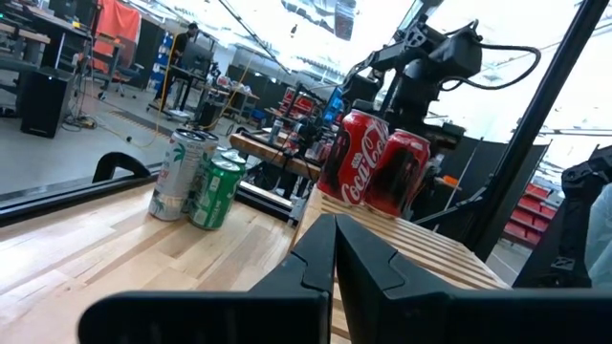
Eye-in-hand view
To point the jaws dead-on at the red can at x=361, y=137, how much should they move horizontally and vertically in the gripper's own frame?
You'd move 6.2 cm right and 4.0 cm down.
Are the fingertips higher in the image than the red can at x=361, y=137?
No.
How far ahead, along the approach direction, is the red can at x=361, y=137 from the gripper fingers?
31.6 cm.
